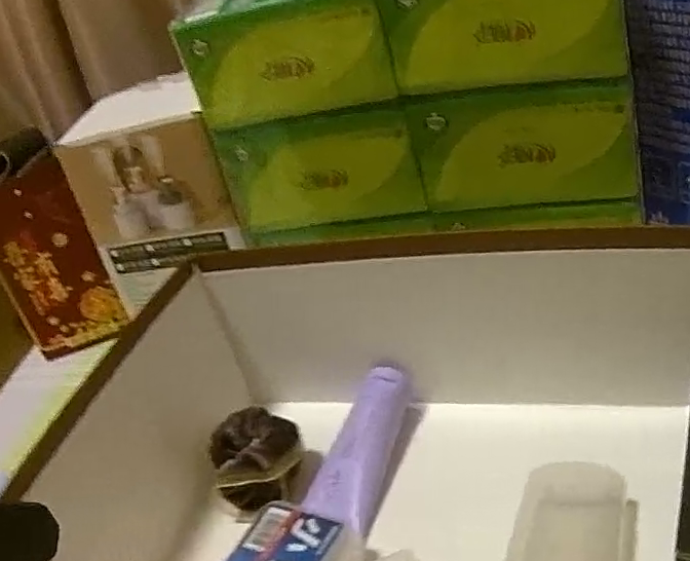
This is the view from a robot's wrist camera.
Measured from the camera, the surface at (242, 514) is 417 millimetres away.
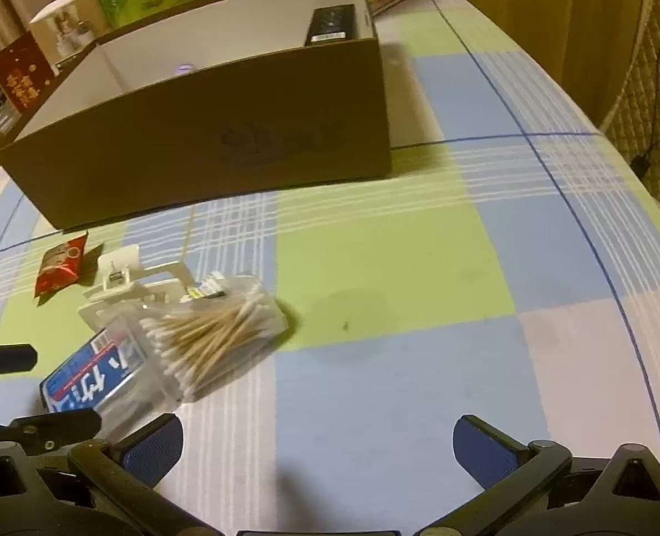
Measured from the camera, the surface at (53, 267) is 299 millimetres away.
